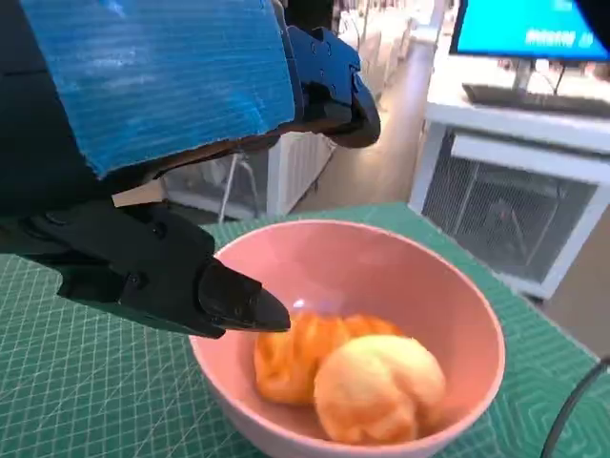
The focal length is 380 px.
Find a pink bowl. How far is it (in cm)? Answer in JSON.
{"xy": [320, 266], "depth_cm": 33.2}
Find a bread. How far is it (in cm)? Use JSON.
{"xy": [379, 385], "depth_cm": 19.6}
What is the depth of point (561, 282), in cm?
147.0
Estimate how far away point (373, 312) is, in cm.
33.0
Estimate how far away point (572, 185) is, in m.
1.134
